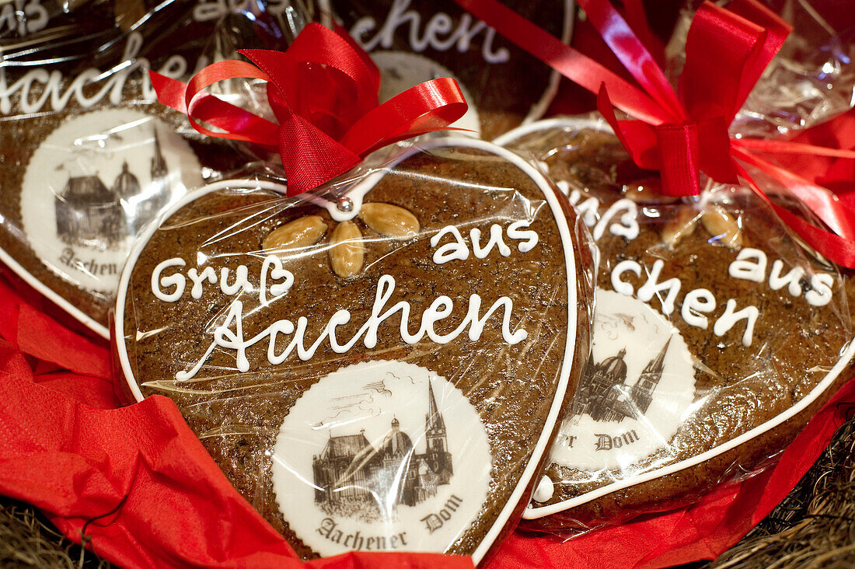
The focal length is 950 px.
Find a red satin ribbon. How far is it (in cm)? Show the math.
Location: (315, 106)
Endpoints: (158, 95), (463, 111)
Size in the image = sqrt((463 - 158)^2 + (111 - 95)^2) = 305 px
Actual size ≈ 11.3 cm
Depth = focal length * actual size / size in the image = 950 * 11.3 / 305 = 35.2 cm
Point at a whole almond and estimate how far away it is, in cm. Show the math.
Location: (390, 220)
Endpoints: (359, 210), (418, 229)
Size in the image = sqrt((418 - 359)^2 + (229 - 210)^2) = 62 px
Actual size ≈ 2.3 cm
Depth = focal length * actual size / size in the image = 950 * 2.3 / 62 = 35.2 cm
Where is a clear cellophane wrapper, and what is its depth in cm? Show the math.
Location: (368, 342)
Endpoints: (116, 339), (588, 346)
Size in the image = sqrt((588 - 116)^2 + (346 - 339)^2) = 472 px
Actual size ≈ 16.7 cm
Depth = focal length * actual size / size in the image = 950 * 16.7 / 472 = 33.6 cm
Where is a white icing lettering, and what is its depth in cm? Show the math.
Location: (344, 319)
Endpoints: (176, 375), (511, 311)
Size in the image = sqrt((511 - 176)^2 + (375 - 311)^2) = 341 px
Actual size ≈ 12.1 cm
Depth = focal length * actual size / size in the image = 950 * 12.1 / 341 = 33.7 cm
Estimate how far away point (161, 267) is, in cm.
35.2
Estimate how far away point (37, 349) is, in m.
0.380
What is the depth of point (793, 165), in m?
0.389
